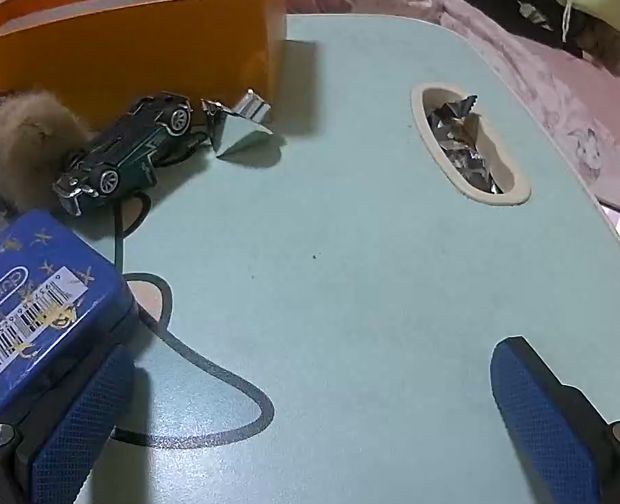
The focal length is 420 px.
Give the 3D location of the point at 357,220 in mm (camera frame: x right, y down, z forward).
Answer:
(18, -12, 156)

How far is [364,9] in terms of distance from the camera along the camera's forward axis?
0.56 m

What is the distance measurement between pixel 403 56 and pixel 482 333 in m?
0.21

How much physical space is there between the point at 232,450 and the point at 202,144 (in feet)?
0.45

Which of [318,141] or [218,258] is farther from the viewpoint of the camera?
[318,141]

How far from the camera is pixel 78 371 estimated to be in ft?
0.28

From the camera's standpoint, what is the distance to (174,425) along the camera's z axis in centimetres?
10.5

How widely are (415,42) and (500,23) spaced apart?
778mm

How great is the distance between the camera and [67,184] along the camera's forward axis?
140 millimetres

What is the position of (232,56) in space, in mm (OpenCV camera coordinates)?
(-36, -89, 177)

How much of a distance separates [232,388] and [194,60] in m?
0.14

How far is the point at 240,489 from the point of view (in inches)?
3.69

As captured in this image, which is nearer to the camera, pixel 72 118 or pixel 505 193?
pixel 72 118

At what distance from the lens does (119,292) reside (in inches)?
4.44

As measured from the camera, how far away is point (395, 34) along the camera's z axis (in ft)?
0.95

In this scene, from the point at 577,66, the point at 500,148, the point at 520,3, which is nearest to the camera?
the point at 500,148

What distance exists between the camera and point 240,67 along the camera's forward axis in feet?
0.60

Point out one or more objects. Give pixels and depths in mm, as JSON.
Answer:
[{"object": "blue tin", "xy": [27, 304], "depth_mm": 106}, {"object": "toy car", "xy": [126, 152], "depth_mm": 149}]
